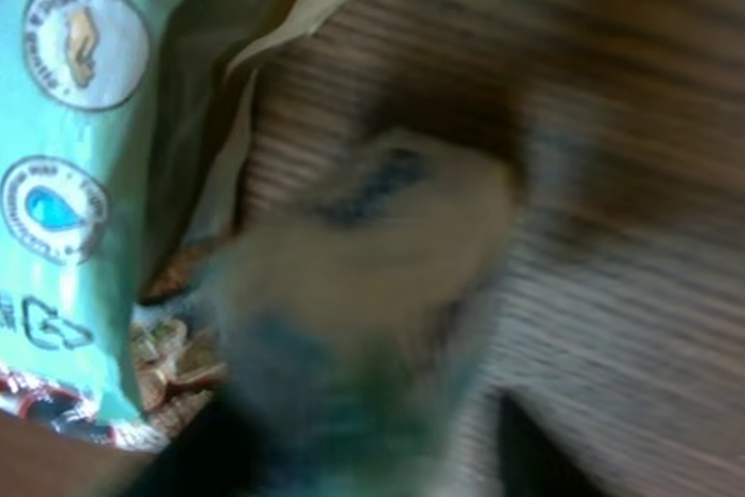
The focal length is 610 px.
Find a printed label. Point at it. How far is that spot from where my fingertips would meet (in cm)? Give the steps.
Where the fingertips would meet: pixel (381, 414), depth ≈ 9.5 cm
Printed label: pixel (55, 200), depth ≈ 6.8 cm
Forward = object depth - fingertip depth = 6.8 - 9.5 = -2.7 cm
Right of the fingertips ≈ -3.7 cm
Down from the fingertips ≈ -3.4 cm
Total distance = sqrt(forward^2 + right^2 + down^2) = sqrt((-2.7)^2 + (-3.7)^2 + (-3.4)^2) = 5.7 cm
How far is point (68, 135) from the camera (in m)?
0.065
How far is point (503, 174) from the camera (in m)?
0.100
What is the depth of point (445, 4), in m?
0.094
